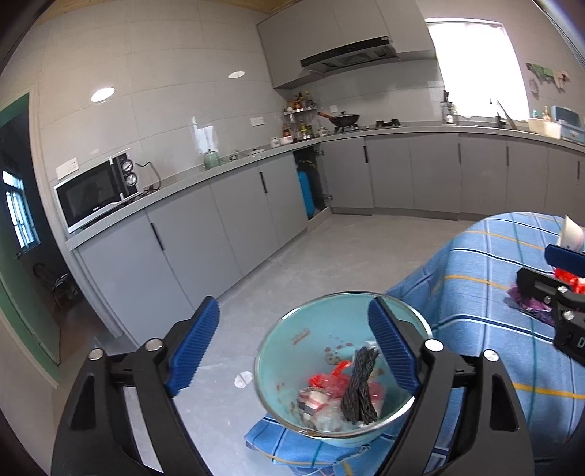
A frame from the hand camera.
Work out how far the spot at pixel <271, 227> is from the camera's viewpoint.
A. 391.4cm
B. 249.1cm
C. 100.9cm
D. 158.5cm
D. 158.5cm
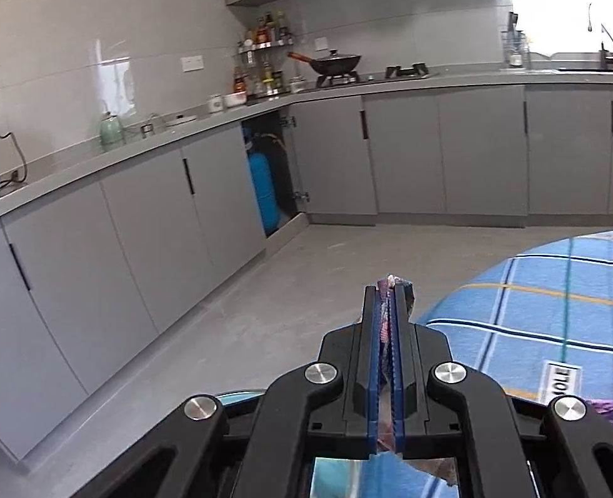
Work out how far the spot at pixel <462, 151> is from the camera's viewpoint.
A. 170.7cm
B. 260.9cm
A. 170.7cm
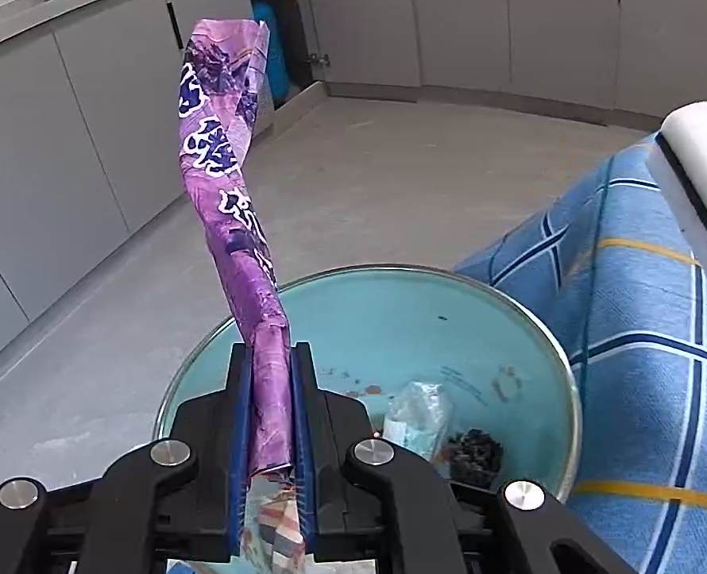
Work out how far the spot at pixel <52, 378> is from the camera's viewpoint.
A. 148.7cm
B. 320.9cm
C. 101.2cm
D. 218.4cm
C. 101.2cm
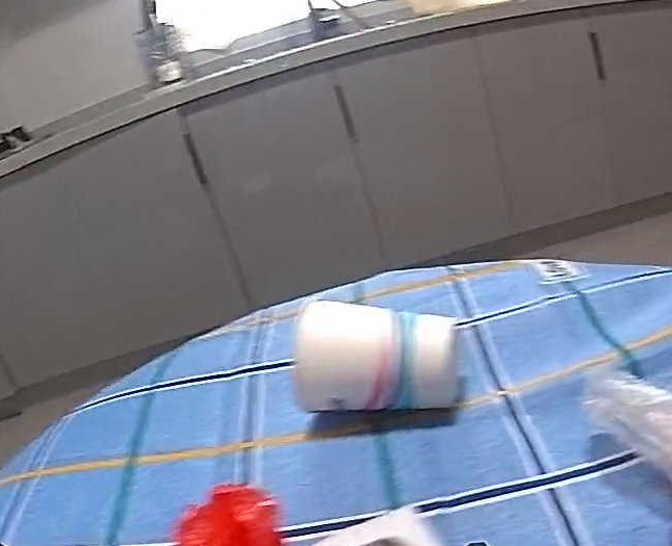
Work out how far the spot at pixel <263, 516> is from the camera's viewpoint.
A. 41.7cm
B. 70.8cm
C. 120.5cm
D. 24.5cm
D. 24.5cm
